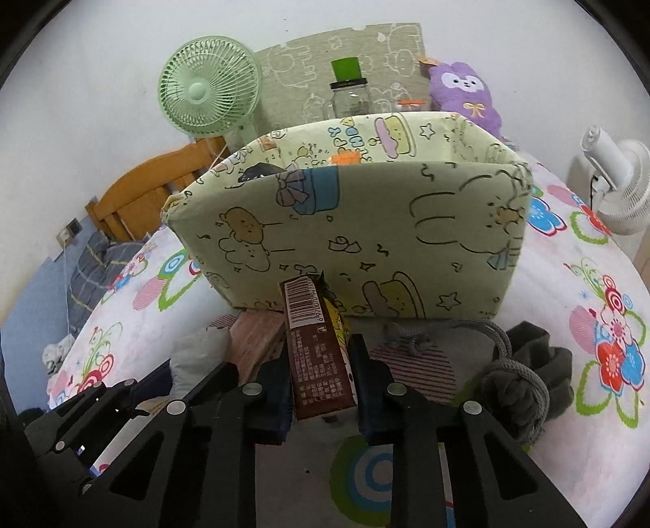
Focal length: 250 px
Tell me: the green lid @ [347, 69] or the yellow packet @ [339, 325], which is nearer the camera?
The yellow packet
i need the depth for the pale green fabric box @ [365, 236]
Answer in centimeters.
10.7 centimeters
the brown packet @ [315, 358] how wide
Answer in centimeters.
1.9 centimeters
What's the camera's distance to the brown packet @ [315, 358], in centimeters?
8.8 centimeters
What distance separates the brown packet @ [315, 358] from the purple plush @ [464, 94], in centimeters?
51.8 centimeters
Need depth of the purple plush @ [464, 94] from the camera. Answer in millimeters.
318 millimeters
